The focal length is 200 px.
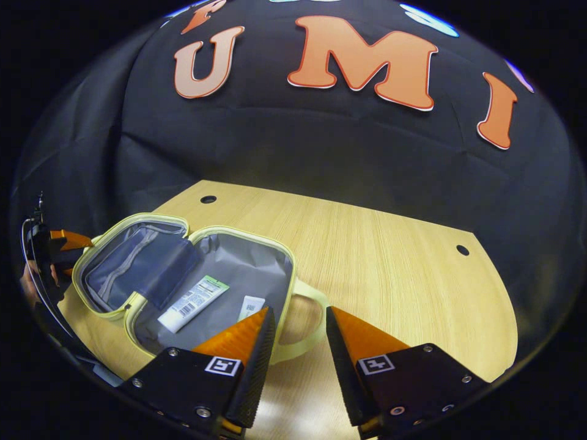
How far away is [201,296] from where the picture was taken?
0.817 feet

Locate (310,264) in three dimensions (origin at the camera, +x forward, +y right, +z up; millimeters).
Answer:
(381, 35, -102)

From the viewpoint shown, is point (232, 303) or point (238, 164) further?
point (238, 164)

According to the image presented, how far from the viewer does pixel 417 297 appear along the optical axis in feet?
1.010

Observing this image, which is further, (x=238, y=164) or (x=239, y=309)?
(x=238, y=164)

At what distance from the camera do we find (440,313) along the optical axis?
26.6 cm

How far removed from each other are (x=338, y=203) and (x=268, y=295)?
1.290 ft

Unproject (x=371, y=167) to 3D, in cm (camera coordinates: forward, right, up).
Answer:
(47.1, 20.4, 15.7)

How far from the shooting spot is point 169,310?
208mm

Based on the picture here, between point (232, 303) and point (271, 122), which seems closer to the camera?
point (232, 303)

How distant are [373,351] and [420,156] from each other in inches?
19.70

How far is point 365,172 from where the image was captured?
1.592 feet

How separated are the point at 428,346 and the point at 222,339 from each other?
4.43 inches

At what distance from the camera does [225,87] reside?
38.9 centimetres

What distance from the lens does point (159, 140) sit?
550mm

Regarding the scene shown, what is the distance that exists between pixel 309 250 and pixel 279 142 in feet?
1.071

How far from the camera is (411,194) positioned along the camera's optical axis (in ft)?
1.592
